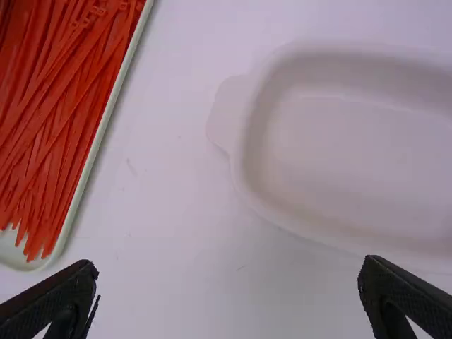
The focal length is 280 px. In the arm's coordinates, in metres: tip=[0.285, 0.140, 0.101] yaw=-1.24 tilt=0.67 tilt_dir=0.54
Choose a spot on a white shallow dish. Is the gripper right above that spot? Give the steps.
White shallow dish: pixel (335, 133)
Going straight down, the gripper lands at: (257, 248)
Offset right in the image: about 0.068 m
Offset up in the image: about 0.093 m
Image right, in the arm's axes = (cos(yaw), sin(yaw)) = (cos(-1.24), sin(-1.24)) = (0.325, -0.946)
Image up, in the arm's axes = (-sin(yaw), cos(yaw)) = (0.946, 0.325)
Move = offset right * image right + offset up * image up = 0.068 * (0.325, -0.946) + 0.093 * (0.946, 0.325) = (0.110, -0.034) m
Target = tip + move = (0.285, 0.140) + (0.110, -0.034) = (0.395, 0.106) m
Distance to move = sqrt(0.110^2 + (-0.034)^2) = 0.115 m
Lined up (within 0.02 m)? 0.115 >= 0.02, so no
